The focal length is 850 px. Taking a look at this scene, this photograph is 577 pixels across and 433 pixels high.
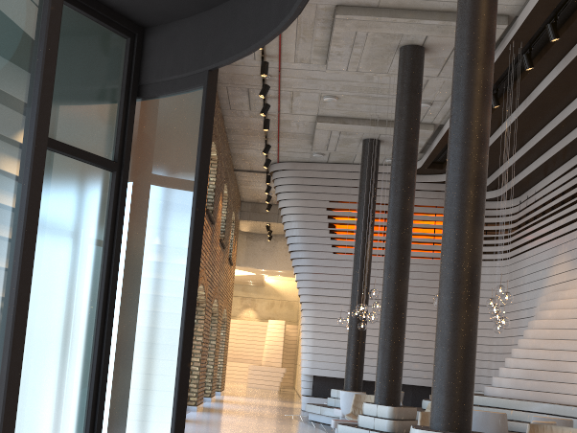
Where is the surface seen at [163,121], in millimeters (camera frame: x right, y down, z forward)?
(-583, -442, 3931)

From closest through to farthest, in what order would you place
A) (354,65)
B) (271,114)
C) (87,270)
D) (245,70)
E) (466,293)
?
(87,270), (466,293), (354,65), (245,70), (271,114)

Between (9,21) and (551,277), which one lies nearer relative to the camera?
(9,21)

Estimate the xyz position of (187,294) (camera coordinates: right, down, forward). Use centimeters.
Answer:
(-43, 33, 357)

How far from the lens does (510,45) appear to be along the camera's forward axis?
12.5 m

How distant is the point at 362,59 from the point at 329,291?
8522mm

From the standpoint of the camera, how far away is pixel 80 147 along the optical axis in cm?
369

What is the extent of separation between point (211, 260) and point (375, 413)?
6.68m

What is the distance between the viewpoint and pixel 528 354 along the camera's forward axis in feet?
49.4

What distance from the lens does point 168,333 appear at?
3657 mm

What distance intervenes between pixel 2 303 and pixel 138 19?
9.25 feet

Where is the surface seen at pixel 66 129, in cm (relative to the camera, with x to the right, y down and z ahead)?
(-96, -38, 362)

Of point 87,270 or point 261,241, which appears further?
point 261,241

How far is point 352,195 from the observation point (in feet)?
69.1

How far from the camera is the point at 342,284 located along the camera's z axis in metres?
20.9

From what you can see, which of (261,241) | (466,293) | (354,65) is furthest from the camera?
(261,241)

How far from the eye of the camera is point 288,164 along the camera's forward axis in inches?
839

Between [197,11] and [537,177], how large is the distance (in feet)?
49.8

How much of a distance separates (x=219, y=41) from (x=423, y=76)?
9.61m

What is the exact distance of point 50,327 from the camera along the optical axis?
3.51 metres

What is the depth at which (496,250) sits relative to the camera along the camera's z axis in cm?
1992

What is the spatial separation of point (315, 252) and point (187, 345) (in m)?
17.6

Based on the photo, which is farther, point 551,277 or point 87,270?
point 551,277
